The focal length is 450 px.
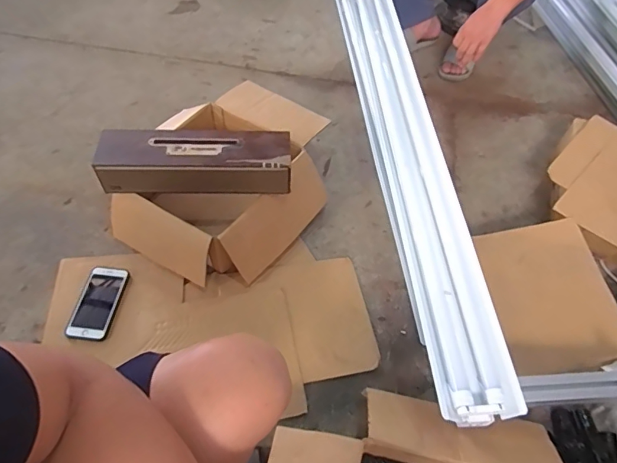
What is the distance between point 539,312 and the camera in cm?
88.0

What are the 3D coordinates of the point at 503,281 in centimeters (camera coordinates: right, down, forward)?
(39.8, 10.2, 91.5)

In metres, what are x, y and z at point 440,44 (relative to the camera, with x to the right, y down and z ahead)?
(0.461, -0.653, 1.562)

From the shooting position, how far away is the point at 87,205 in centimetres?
106.3

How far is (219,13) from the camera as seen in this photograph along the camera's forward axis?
5.143ft

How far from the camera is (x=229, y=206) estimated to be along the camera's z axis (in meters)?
1.066

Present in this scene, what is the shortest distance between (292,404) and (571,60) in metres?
1.512

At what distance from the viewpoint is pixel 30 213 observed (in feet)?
3.466

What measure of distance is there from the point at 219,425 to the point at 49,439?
0.127 meters

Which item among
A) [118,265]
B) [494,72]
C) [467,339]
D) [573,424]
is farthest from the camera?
[494,72]

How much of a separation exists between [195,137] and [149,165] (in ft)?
0.354

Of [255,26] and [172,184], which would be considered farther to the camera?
[255,26]

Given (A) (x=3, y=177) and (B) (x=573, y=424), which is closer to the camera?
(B) (x=573, y=424)

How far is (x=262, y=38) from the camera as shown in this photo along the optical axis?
148.5 cm

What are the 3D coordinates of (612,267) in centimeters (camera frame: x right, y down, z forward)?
(70.8, 8.3, 104.1)

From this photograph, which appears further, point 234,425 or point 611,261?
point 611,261

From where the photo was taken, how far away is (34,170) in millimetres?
1136

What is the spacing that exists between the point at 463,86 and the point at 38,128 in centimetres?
124.6

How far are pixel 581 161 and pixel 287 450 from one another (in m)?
0.905

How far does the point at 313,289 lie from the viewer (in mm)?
951

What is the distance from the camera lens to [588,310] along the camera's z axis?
0.858 meters

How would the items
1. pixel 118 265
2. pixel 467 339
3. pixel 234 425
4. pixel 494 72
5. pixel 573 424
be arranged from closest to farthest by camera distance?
pixel 234 425 → pixel 467 339 → pixel 573 424 → pixel 118 265 → pixel 494 72

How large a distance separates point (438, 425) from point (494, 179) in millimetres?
707
